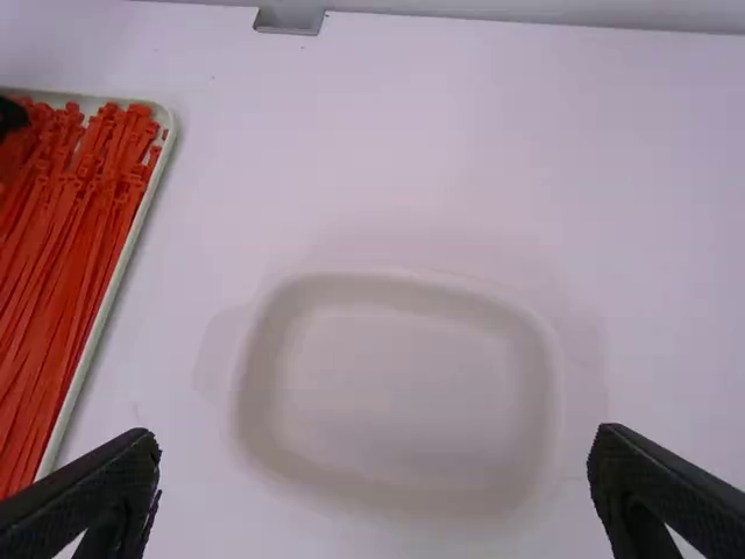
How far left or right of the fingertips is the white empty dish @ (397, 397)? (in centimeters) Tell me briefly. -> It comes to 1.4 centimeters right.
Determine if the end effector, advanced 7 centimeters along its pointing direction, would still be short of the white empty dish @ (397, 397). (Y/N) -> Y
